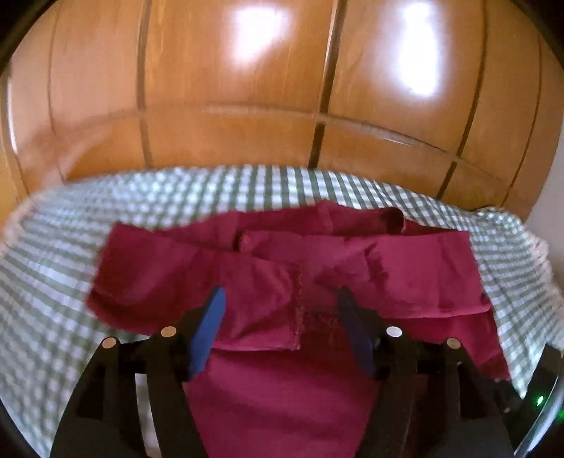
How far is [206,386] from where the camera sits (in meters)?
0.14

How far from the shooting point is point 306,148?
16.70 inches

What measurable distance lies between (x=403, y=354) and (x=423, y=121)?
51.1 centimetres

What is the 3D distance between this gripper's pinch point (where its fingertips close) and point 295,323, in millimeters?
69

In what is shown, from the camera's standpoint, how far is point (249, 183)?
390 mm

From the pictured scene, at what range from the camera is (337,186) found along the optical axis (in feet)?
1.34

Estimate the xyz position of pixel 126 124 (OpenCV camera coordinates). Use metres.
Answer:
(-0.354, -0.254, 0.357)

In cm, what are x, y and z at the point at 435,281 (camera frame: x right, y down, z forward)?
(20.6, 6.1, 23.7)

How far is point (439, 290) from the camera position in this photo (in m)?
0.23

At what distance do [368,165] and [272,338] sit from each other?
0.42 meters

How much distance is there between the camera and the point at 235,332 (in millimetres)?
179

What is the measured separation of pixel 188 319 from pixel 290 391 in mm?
126

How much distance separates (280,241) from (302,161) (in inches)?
9.57

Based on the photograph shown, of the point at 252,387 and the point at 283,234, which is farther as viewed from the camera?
the point at 283,234

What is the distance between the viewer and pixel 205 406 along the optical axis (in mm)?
131

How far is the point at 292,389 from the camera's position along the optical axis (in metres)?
0.15

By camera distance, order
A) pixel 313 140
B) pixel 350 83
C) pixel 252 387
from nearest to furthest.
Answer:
pixel 252 387 → pixel 350 83 → pixel 313 140

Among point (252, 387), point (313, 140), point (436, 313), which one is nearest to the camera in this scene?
point (252, 387)

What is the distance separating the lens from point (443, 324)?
199mm

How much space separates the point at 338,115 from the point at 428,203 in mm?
276

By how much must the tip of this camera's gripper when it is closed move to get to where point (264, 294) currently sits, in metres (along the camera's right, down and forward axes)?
(-0.016, 0.021, 0.076)

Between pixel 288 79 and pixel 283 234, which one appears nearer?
pixel 283 234

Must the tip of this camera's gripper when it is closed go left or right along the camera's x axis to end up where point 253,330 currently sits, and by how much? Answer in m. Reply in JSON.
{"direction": "left", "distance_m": 0.024}

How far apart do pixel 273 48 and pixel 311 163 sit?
254mm

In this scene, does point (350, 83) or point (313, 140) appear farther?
point (313, 140)

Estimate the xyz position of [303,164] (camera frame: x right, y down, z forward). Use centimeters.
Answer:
(4.6, -15.2, 44.6)

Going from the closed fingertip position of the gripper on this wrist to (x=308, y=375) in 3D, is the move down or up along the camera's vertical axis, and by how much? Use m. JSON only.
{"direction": "down", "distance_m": 0.086}
